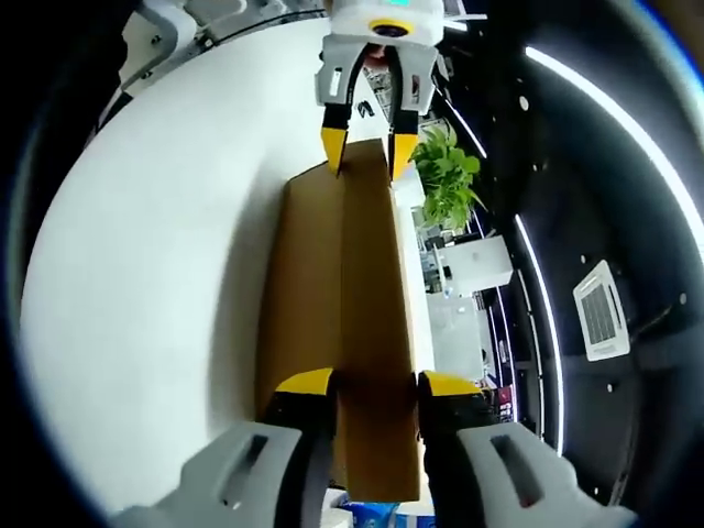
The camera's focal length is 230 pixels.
Work out how far the spot at [360, 435] is from the camera's viewpoint. I need it in cm. Digits only.
Answer:
9.7
camera distance: the green plant at [446, 182] less than the spot at [419, 279]?
Answer:
yes
Report the depth value at the box at [352, 287]. I need it in cm. Digits only.
Answer:
13.8
What distance is the spot at [303, 367] from the camera at (cm)? Digits only.
Answer:
12.9
Quick one: the spot at [201, 303] or the spot at [254, 249], which is farther out from the camera?
Answer:
spot at [254, 249]
What's the distance from my viewpoint to the spot at [306, 114] (cm)? Digits only.
Answer:
33.4
Find the distance between the green plant at [446, 182] and the spot at [394, 172]. I need it in cm. Digits only.
Answer:
56.3
